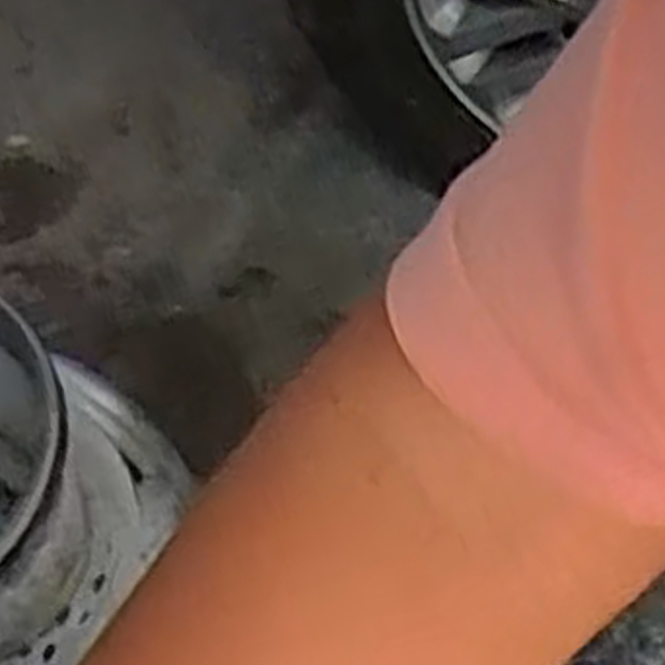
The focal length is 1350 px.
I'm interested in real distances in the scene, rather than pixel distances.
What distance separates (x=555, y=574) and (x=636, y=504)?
0.097 ft

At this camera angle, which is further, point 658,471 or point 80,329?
point 80,329

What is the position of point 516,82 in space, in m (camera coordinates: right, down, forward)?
(0.204, -0.277, 1.503)

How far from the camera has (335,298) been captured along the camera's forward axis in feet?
6.06

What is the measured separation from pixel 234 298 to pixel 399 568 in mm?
1485

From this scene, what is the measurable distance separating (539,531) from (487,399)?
3.3 centimetres

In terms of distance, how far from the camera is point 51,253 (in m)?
1.73

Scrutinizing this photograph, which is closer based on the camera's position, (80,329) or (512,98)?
(512,98)

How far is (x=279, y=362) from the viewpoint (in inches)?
73.51

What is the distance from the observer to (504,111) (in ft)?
5.00

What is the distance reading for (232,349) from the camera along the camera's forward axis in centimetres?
181.9

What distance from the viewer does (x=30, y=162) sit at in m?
1.82

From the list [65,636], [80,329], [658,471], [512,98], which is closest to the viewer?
[658,471]

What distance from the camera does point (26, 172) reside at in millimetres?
1826

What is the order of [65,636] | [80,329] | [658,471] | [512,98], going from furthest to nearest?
[80,329]
[512,98]
[65,636]
[658,471]

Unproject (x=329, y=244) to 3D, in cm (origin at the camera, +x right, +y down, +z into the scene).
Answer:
(-0.4, -11.7, 178.8)

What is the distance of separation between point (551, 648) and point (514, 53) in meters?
1.24

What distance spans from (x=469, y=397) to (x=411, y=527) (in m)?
0.03

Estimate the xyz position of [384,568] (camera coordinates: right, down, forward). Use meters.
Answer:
(0.011, 0.051, 0.293)

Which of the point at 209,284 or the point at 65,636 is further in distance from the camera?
the point at 209,284

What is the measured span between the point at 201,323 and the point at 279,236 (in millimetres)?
153

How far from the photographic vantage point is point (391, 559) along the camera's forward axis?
0.960 feet

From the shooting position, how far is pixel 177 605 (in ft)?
1.00
